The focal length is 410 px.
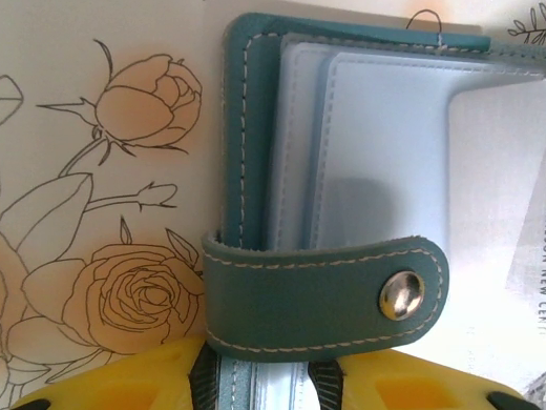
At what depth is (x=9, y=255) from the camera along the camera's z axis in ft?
0.244

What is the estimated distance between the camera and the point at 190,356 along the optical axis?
0.252 feet

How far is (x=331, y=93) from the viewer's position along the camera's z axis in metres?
0.076

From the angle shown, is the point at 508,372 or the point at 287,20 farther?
the point at 508,372

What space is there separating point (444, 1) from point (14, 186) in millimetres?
92

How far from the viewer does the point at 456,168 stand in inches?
3.52

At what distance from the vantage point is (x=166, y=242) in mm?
83

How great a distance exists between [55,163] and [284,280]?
46 mm

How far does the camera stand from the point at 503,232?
0.098 m

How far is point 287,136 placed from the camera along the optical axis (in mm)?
77

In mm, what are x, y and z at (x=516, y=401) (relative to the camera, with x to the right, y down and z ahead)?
(36, 29, 62)

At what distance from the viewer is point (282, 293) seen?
0.235ft

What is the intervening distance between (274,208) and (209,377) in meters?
0.038

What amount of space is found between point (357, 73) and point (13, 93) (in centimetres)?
6.1

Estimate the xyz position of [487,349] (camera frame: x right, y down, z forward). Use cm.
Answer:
(5.7, 3.8, 11.0)

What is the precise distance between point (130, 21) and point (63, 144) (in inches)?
0.97

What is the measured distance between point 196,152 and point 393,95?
1.57 inches

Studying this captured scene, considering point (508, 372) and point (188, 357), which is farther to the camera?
point (508, 372)

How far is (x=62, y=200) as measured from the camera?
0.244 ft

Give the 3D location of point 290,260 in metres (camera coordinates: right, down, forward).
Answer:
(0.003, 0.009, 0.070)

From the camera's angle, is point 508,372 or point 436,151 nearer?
point 436,151
